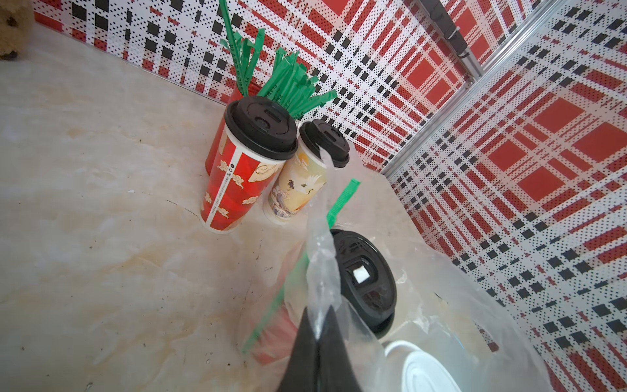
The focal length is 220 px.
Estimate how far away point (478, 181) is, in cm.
71.7
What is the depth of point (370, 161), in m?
0.94
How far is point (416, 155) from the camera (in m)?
0.91
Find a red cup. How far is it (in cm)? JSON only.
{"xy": [258, 143], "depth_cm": 22.8}
